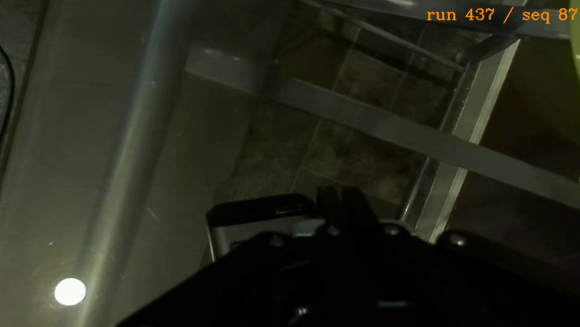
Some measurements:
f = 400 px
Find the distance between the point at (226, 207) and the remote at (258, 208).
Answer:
roughly 0.6in
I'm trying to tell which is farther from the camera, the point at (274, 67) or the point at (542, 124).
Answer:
the point at (542, 124)
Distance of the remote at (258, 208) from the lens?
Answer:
roughly 7.3in
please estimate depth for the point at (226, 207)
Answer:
roughly 7.4in
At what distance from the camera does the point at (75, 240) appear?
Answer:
roughly 7.9in
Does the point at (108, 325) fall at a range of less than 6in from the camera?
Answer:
no
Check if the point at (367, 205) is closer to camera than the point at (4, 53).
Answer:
yes
